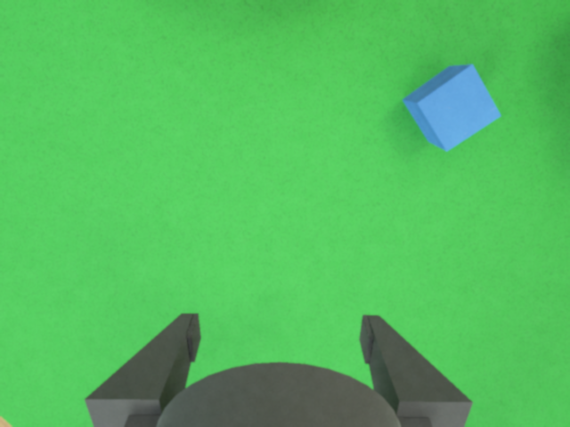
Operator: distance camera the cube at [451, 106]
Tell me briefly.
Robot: Roughly 20 cm from the viewpoint.
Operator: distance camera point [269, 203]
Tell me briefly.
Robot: Roughly 26 cm from the viewpoint.
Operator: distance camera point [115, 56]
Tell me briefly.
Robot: Roughly 23 cm from the viewpoint.
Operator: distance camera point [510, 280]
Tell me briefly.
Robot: Roughly 27 cm from the viewpoint.
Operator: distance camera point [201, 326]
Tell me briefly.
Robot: Roughly 29 cm from the viewpoint.
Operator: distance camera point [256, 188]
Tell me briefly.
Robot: Roughly 25 cm from the viewpoint.
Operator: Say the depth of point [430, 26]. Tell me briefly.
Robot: Approximately 21 cm.
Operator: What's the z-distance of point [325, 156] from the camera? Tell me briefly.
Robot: 24 cm from the camera.
